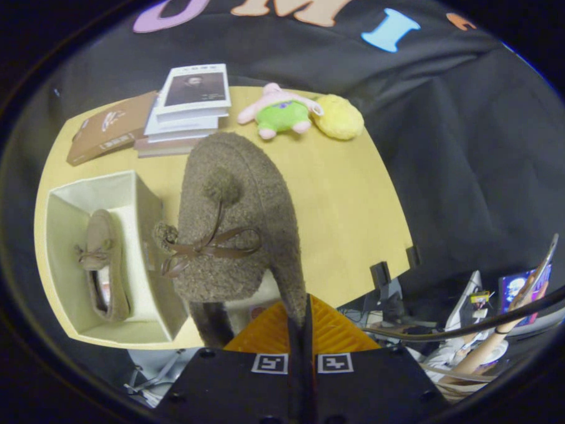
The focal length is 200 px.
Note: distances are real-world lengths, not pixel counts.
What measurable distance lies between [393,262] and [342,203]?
255 millimetres

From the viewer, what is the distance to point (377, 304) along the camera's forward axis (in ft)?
3.097

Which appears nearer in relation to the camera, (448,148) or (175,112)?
(175,112)

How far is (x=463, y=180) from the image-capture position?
71.3 cm

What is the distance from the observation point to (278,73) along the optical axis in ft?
2.075

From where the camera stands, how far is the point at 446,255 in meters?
0.902

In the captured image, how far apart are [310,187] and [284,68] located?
586mm

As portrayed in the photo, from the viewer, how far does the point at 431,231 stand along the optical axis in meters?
0.972

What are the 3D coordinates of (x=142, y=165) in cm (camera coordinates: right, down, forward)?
(-33.9, -13.0, 39.7)

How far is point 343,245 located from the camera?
49.4 centimetres

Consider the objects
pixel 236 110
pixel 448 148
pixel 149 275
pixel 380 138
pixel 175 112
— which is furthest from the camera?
pixel 380 138

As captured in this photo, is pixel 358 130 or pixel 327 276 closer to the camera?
pixel 327 276

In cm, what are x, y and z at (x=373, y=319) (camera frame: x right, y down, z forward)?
(72.1, 99.9, 132.3)

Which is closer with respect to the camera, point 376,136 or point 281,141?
point 281,141

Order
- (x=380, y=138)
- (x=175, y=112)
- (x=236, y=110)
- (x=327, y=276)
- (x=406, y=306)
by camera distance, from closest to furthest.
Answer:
(x=175, y=112)
(x=327, y=276)
(x=236, y=110)
(x=380, y=138)
(x=406, y=306)

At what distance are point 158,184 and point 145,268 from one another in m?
0.274

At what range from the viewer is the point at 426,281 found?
1068 mm

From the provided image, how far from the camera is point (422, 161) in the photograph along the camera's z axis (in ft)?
2.940

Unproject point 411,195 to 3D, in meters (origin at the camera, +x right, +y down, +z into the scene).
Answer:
(0.758, -0.121, 1.036)

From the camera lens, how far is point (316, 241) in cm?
47.6

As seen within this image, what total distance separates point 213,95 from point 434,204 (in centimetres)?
115.8

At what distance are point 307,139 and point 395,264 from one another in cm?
50.5
